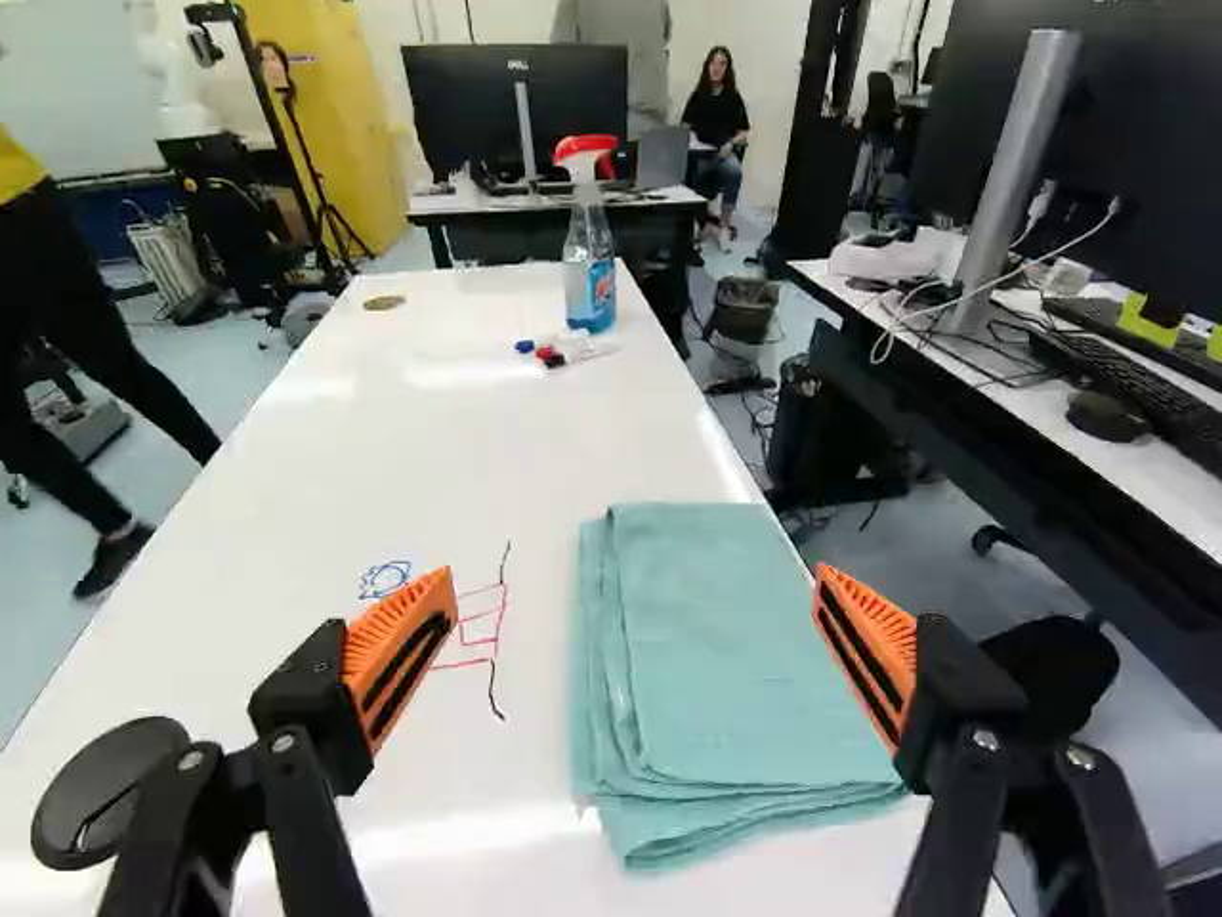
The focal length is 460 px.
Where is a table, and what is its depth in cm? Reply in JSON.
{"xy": [365, 478], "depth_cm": 49.3}
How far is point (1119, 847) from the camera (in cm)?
8.0
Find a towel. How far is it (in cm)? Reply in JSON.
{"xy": [716, 661], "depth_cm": 31.6}
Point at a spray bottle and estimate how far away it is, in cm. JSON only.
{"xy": [587, 279], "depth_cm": 70.0}
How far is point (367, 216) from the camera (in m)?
3.497
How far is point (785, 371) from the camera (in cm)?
147.0
